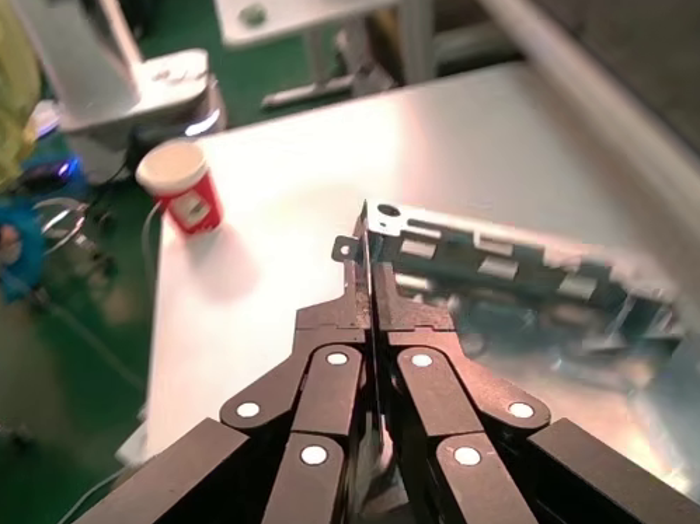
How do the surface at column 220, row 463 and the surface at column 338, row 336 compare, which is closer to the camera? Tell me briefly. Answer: Closer: the surface at column 220, row 463
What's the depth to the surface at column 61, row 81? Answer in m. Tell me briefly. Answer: About 1.83 metres from the camera.
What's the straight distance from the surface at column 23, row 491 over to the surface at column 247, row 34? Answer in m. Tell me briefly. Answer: About 1.10 metres apart.
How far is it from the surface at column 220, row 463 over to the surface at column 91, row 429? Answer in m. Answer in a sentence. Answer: I get 1.48 metres.
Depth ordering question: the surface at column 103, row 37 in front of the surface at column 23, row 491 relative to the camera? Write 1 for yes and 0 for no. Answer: 0
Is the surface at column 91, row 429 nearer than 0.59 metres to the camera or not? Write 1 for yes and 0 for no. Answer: 0
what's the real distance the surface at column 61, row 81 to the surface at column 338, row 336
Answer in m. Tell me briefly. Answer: roughly 2.00 metres
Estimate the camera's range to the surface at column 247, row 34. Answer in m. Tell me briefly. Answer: 1.24 metres, roughly.
